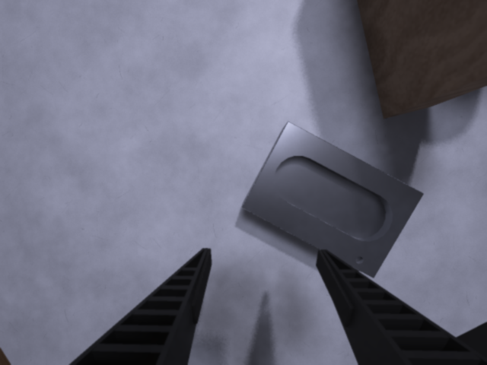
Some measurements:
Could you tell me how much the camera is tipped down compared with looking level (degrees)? 87°
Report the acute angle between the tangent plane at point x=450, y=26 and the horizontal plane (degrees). 90°
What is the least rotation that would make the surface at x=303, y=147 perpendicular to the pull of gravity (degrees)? 0°
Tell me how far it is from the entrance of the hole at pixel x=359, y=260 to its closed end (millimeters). 3 millimetres
